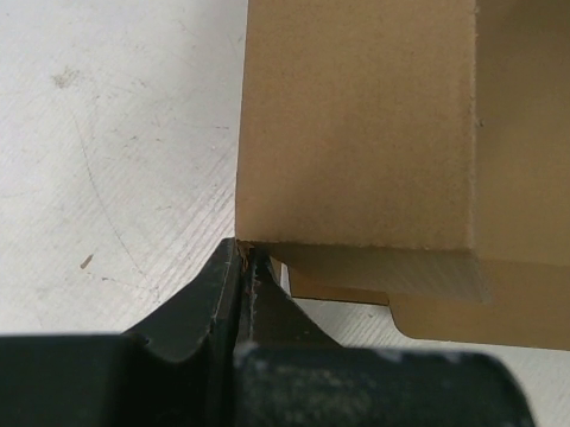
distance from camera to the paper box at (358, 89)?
It's roughly 113 mm from the lens.
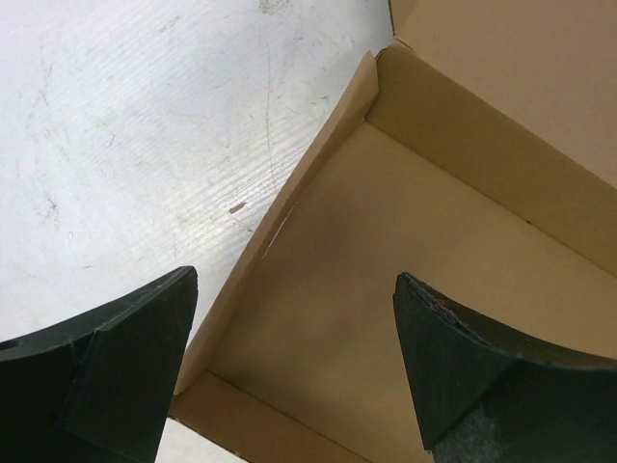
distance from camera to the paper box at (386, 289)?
It's roughly 247 mm from the lens.
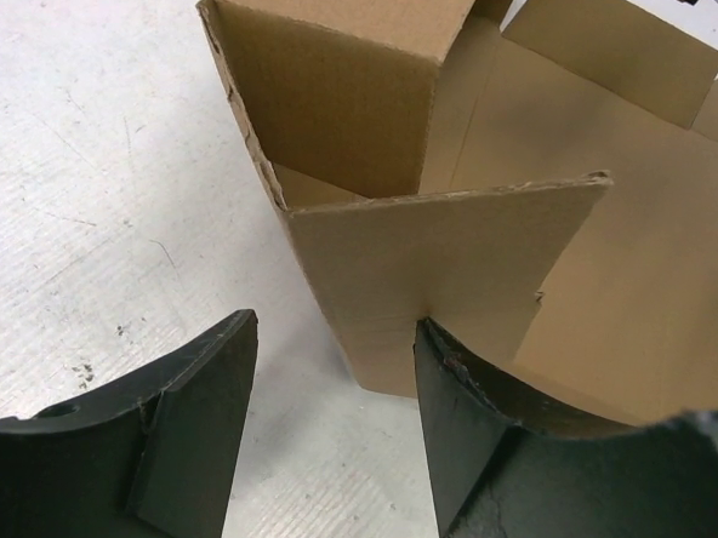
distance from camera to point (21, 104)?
It's roughly 254 mm from the lens.
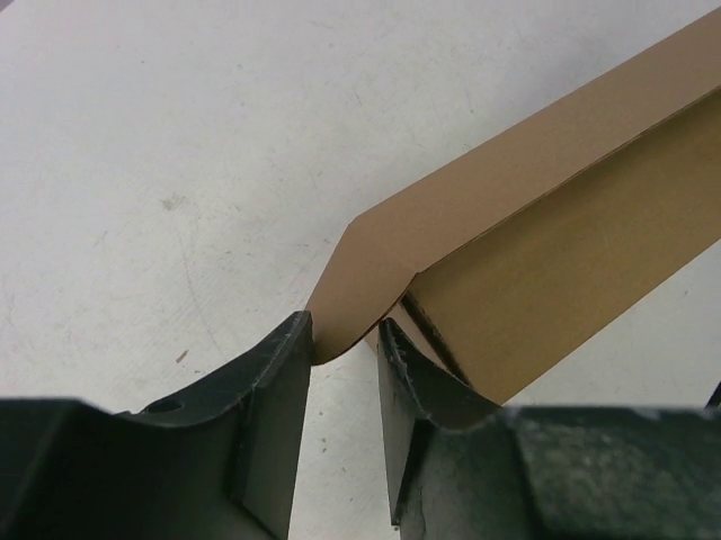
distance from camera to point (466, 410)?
It's roughly 74 mm from the lens.
